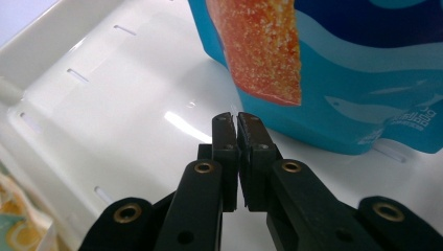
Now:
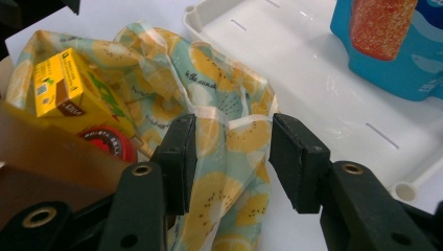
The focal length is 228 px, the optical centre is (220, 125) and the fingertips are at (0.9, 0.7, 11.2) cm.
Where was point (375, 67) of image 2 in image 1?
[278, 114]
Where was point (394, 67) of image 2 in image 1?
[307, 116]
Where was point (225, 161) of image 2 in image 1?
out of view
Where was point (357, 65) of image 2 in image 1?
[255, 111]
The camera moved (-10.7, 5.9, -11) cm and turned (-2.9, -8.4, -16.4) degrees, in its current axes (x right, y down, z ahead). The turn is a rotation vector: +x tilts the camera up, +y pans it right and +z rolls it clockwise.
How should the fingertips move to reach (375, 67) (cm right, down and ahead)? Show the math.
Same point in image 1: (278, 114)
Lens distortion: small
Corrected for the turn = (278, 114) rotated by (2.9, 8.4, 16.4) degrees = (317, 124)
Parallax in x = 317 - 375 = -58 px
Pixels from centre = 317 - 220 = 97 px
Depth = (focal length * move right - pixels from centre * move ahead) / parallax = (228 * (-10.7) - 97 * (-11)) / (-58) = (-2439.6 - (-1067)) / (-58) = -1372.6 / (-58) = 23.7 cm
Right of the camera ≈ 16.3 cm
Down from the camera ≈ -6.1 cm
From the fingertips = (right, down, depth) - fingertips = (16.3, -6.1, 23.7) - (0.9, 0.7, 11.2) = (15.4, -6.8, 12.5) cm
Would closing now pinch that exact spot? no
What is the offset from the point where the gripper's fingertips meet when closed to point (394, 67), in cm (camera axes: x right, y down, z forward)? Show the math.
Same point in image 1: (307, 116)
Lens distortion: small
Corrected for the turn = (307, 116) rotated by (2.9, 8.4, 16.4) degrees = (348, 135)
Parallax in y = 135 - 67 = 68 px
Pixels from centre = 135 - 125 = 10 px
Depth = (focal length * move down - pixels from centre * move ahead) / parallax = (228 * 5.9 - 10 * (-11)) / 68 = (1345.2 - (-110)) / 68 = 1455.2 / 68 = 21.4 cm
Right of the camera ≈ 16.5 cm
Down from the camera ≈ -5.5 cm
From the fingertips = (right, down, depth) - fingertips = (16.5, -5.5, 21.4) - (0.9, 0.7, 11.2) = (15.6, -6.2, 10.2) cm
Would closing now pinch that exact spot? no
